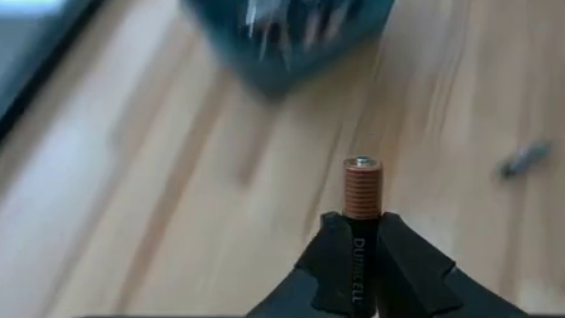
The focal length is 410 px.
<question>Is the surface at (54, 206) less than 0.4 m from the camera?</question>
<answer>yes</answer>
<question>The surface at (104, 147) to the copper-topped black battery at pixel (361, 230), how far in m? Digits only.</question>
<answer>0.259</answer>
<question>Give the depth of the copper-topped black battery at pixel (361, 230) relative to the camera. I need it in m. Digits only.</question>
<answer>0.093</answer>
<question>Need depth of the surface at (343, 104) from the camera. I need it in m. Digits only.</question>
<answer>0.303</answer>
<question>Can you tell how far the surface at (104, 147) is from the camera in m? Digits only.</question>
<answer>0.307</answer>
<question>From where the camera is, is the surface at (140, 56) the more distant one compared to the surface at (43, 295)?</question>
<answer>yes</answer>
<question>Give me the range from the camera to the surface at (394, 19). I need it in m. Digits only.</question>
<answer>0.336</answer>
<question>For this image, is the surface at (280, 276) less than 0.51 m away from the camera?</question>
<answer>yes</answer>
